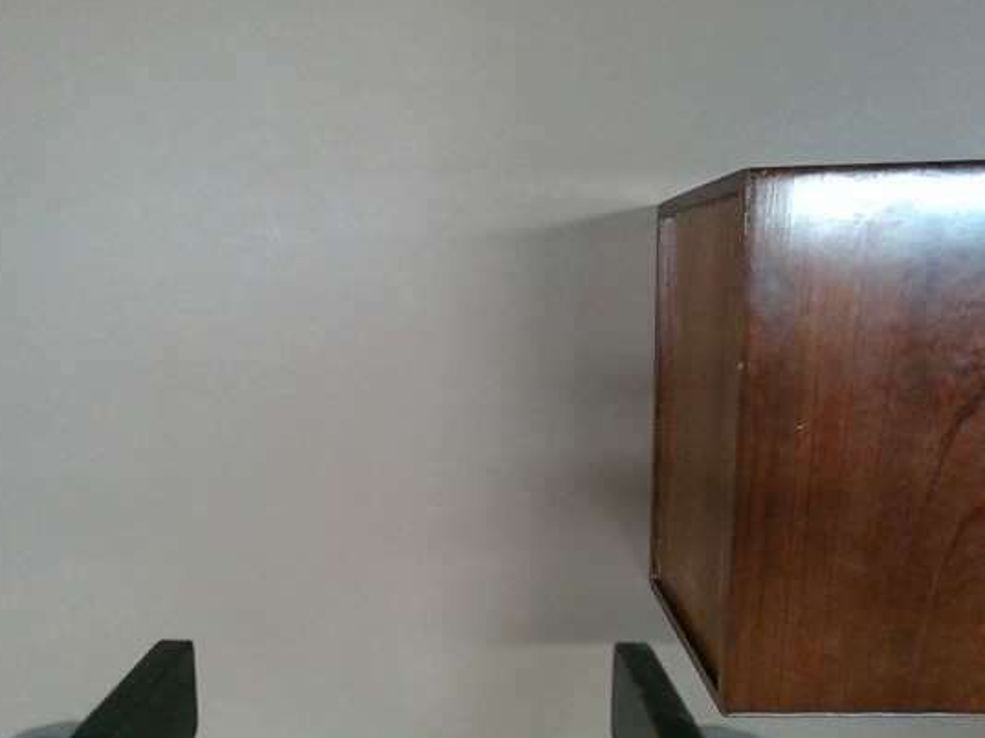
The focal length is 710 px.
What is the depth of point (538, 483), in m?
0.655
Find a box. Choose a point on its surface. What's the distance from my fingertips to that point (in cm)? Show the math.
Where the fingertips would meet: at (403, 680), depth: about 16.4 cm
Box: at (866, 439), depth: about 42.3 cm
Ahead = object depth - fingertip depth = 42.3 - 16.4 = 25.9 cm
Right of the fingertips: about 26.1 cm
Down from the fingertips: about -4.6 cm
Straight-line distance = sqrt(ahead^2 + right^2 + down^2) = sqrt(25.9^2 + 26.1^2 + (-4.6)^2) = 37.1 cm
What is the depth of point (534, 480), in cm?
65.5
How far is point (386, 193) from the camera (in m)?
0.616
